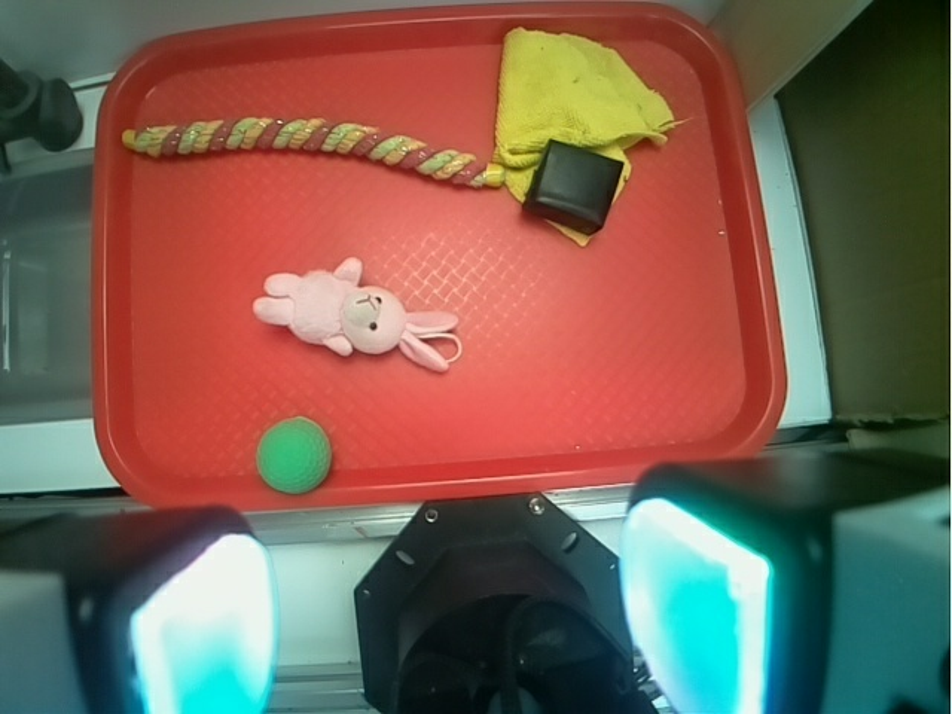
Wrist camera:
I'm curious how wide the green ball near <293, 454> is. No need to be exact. 40 mm.
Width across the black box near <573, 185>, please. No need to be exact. 47 mm.
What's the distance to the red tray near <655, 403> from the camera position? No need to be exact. 293 mm.
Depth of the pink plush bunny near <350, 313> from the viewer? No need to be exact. 265 mm.
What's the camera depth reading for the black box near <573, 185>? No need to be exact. 275 mm.
